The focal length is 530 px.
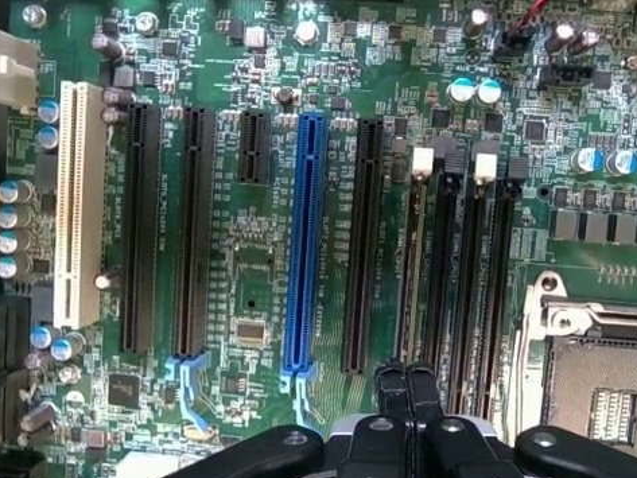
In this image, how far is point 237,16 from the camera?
19.1 centimetres

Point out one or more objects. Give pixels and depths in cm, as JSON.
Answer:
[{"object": "ram", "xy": [410, 260], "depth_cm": 18.9}, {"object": "empty socket", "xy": [620, 393], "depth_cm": 18.3}]

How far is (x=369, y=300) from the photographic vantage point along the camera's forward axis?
0.19 m

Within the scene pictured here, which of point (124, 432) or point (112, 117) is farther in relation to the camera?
point (124, 432)

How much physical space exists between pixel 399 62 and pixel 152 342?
13.7 cm

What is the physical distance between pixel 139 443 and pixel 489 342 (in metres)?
0.14

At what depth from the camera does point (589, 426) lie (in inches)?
7.28

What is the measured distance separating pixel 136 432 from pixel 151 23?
153 millimetres

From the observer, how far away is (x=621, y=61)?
175 mm

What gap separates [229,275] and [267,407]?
0.05 metres

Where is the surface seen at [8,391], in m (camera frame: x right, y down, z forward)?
(-0.111, 0.055, 0.200)

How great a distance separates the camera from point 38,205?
20.5cm

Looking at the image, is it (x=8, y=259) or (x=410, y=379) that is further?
(x=8, y=259)

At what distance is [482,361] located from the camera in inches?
7.34

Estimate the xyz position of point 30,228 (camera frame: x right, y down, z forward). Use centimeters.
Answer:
(-10.7, -0.4, 20.5)

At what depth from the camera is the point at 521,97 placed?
180mm

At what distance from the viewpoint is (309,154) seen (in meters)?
0.18

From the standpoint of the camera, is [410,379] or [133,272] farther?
[133,272]
